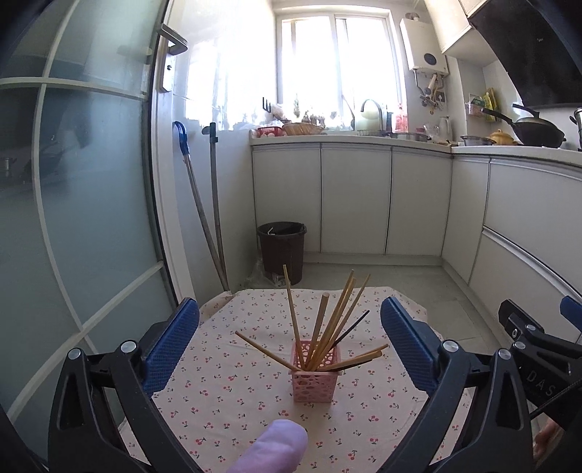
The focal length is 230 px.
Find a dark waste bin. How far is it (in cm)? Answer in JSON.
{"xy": [282, 238], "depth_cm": 107.2}
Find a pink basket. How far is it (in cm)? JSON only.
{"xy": [312, 386], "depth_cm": 29.4}
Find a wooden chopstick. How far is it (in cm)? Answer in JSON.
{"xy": [271, 355], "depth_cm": 25.7}
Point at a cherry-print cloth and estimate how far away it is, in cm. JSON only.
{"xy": [225, 391], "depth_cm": 33.2}
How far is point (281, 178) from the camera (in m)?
1.26
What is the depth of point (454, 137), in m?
1.28
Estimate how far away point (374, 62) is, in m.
1.42
